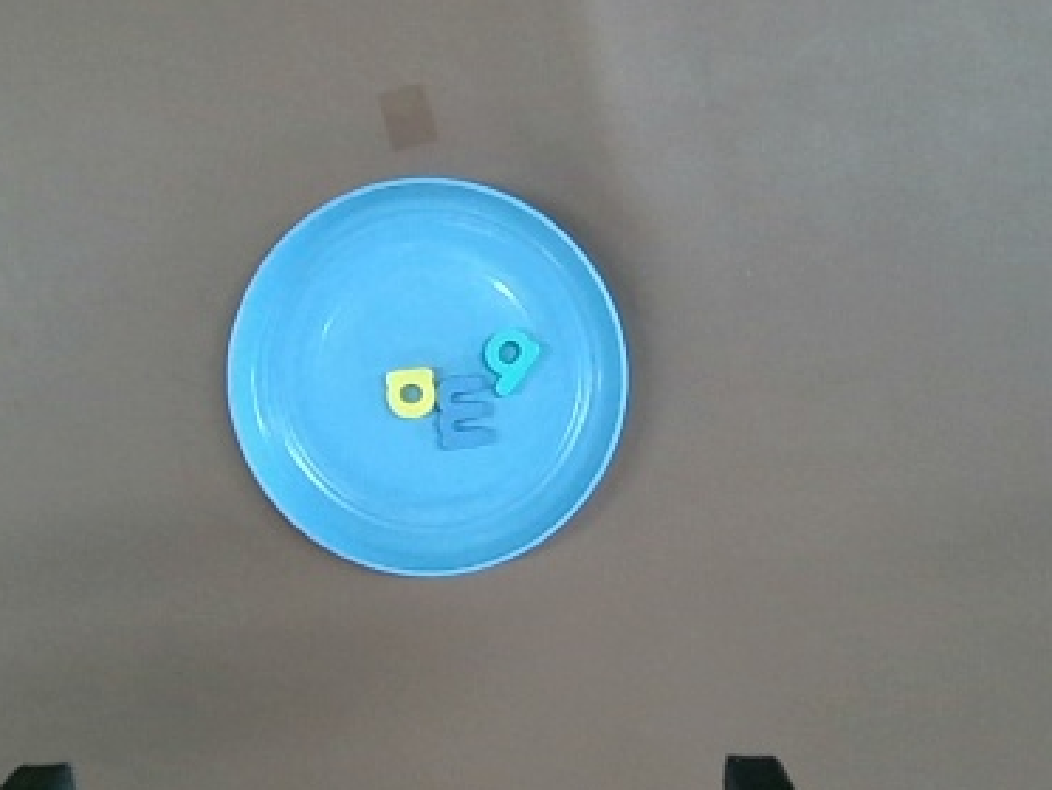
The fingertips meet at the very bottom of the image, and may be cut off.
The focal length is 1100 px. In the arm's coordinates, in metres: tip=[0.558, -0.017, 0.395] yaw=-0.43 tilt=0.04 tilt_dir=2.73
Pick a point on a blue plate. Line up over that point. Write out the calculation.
Blue plate: pixel (404, 272)
Going straight down, the gripper lands at: (484, 420)
Error right in the image ≈ -0.039 m
Error up in the image ≈ 0.077 m
Image right, in the arm's axes = (cos(yaw), sin(yaw)) = (cos(-0.43), sin(-0.43)) = (0.909, -0.417)
Image up, in the arm's axes = (-sin(yaw), cos(yaw)) = (0.417, 0.909)
Move = error right · image right + error up · image up = -0.039 · (0.909, -0.417) + 0.077 · (0.417, 0.909) = (-0.003, 0.086) m
Target = tip + move = (0.558, -0.017) + (-0.003, 0.086) = (0.555, 0.069) m
Distance to move = √((-0.003)² + 0.086²) = 0.086 m
Already lined up (within 0.02 m)? 0.086 ≥ 0.02, so no
